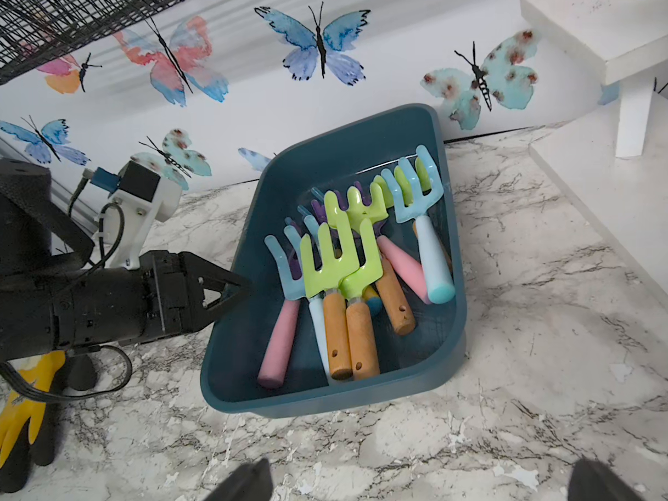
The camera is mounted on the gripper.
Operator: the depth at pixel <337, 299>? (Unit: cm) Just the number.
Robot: 36.7
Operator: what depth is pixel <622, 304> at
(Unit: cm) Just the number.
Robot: 27.2
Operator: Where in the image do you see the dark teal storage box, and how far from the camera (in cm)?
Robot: <336, 143>, 51.8cm
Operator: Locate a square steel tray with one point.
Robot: Not in frame.
